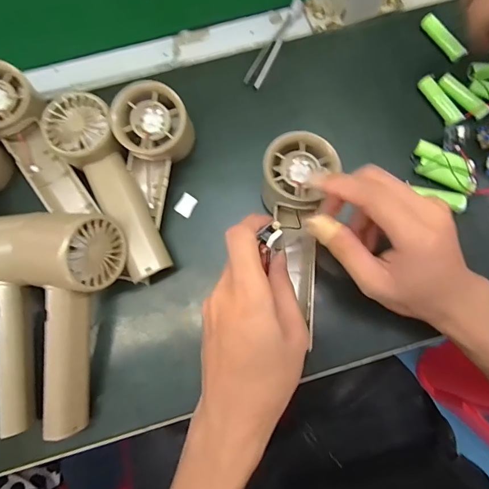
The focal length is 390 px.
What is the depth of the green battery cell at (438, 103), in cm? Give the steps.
Edges: (421, 78), (458, 123)
Actual size ≈ 5.4 cm
Apparent size = √((458 - 421)² + (123 - 78)²) = 58 px
Depth = focal length · actual size / apparent size = 390 · 5.4 / 58 = 36.3 cm
